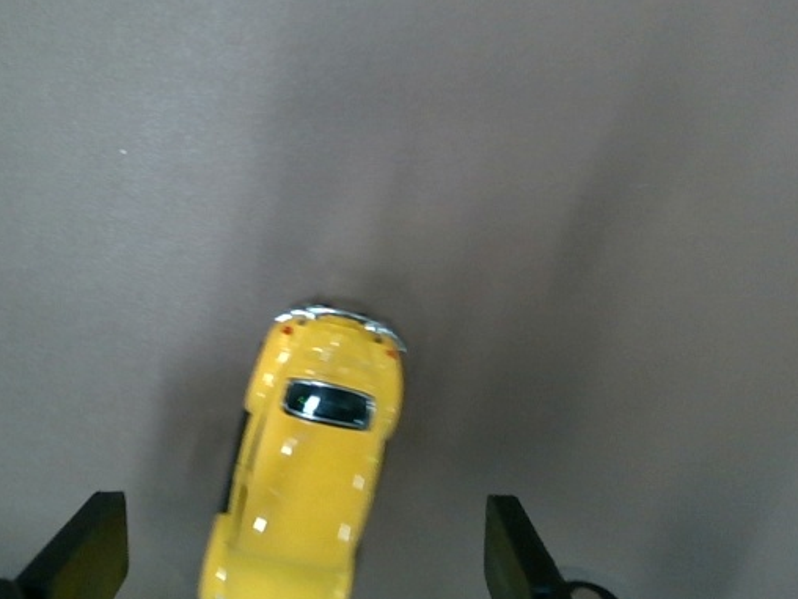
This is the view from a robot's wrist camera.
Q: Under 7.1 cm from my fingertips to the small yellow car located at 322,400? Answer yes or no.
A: yes
